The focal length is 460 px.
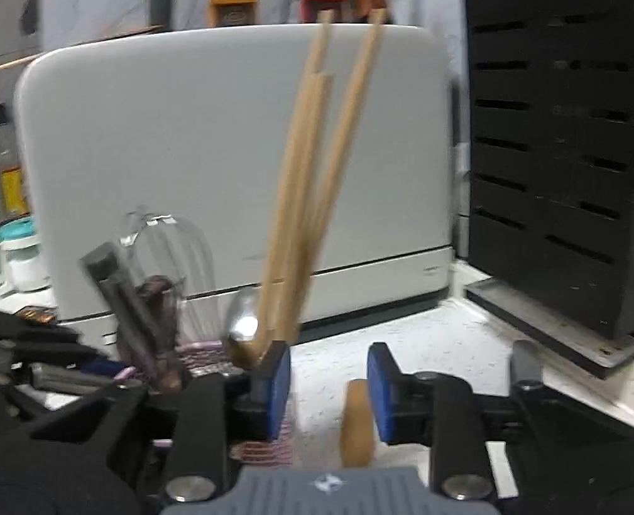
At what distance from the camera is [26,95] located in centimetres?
28.2

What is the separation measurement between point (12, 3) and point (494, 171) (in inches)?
37.60

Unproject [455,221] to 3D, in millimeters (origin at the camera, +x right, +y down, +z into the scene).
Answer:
(140, -36, 464)

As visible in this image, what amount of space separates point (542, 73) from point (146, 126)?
280 millimetres

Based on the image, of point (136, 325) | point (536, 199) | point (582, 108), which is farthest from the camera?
point (536, 199)

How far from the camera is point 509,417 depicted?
0.260 ft

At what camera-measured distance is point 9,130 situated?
2.516 ft

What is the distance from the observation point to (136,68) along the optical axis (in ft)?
1.01

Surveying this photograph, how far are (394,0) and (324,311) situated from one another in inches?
14.21

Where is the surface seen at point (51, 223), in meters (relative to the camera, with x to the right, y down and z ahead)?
(-0.199, -0.024, 0.314)

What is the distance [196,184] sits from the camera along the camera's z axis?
0.35 metres

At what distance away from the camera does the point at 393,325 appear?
0.44 m

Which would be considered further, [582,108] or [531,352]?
[531,352]

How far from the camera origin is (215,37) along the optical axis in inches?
12.76

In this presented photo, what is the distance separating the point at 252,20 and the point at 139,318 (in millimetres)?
290

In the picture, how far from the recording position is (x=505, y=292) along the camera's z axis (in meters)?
0.38

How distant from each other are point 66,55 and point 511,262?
36.5 cm

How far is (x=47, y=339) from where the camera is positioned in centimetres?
22.2

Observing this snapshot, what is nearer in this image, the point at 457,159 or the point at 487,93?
the point at 487,93

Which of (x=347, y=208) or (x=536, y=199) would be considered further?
(x=347, y=208)

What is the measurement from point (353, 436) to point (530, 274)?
0.549ft

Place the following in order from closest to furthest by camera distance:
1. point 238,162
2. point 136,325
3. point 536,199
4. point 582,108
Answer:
point 136,325 → point 582,108 → point 536,199 → point 238,162

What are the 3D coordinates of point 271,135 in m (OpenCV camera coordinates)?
(-0.036, -0.095, 0.361)
